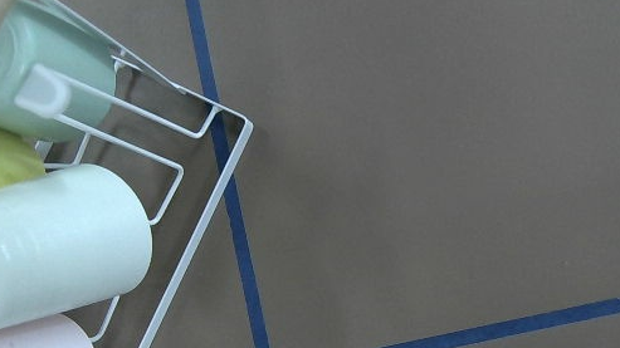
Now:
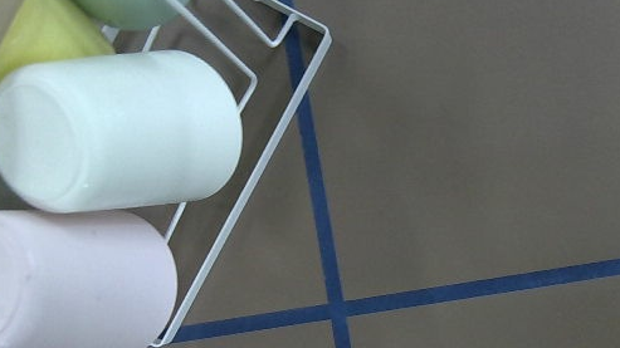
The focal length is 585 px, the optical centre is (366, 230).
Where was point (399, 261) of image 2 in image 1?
[324, 330]
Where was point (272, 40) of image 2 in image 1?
[196, 133]
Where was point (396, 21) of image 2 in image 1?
[311, 105]
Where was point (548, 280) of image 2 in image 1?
[463, 341]
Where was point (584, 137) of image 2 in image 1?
[489, 204]
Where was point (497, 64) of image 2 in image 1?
[405, 140]
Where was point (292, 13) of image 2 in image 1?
[214, 105]
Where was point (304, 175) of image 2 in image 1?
[233, 253]
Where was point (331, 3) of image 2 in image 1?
[250, 91]
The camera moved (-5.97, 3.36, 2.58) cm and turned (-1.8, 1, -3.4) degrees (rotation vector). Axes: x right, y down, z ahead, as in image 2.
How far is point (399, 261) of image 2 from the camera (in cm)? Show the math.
Match in image 1: (324, 330)
Lens distortion: small
Corrected for the turn = (324, 330) rotated by (1.8, -1, 3.4) degrees = (309, 308)
Shift in x = 309 - 399 = -90 px
Pixels from centre = 309 - 366 = -57 px
Depth = (focal length * move right - pixels from centre * move ahead) / shift = (585 * (-5.97) - (-57) * 2.58) / (-90) = (-3492.45 - (-147.06)) / (-90) = -3345.39 / (-90) = 37.2 cm
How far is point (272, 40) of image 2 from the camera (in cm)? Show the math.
Match in image 1: (196, 133)
Lens distortion: small
Corrected for the turn = (196, 133) rotated by (1.8, -1, 3.4) degrees = (190, 103)
Shift in x = 190 - 272 = -82 px
Pixels from centre = 190 - 366 = -176 px
Depth = (focal length * move right - pixels from centre * move ahead) / shift = (585 * (-5.97) - (-176) * 2.58) / (-82) = (-3492.45 - (-454.08)) / (-82) = -3038.37 / (-82) = 37.1 cm
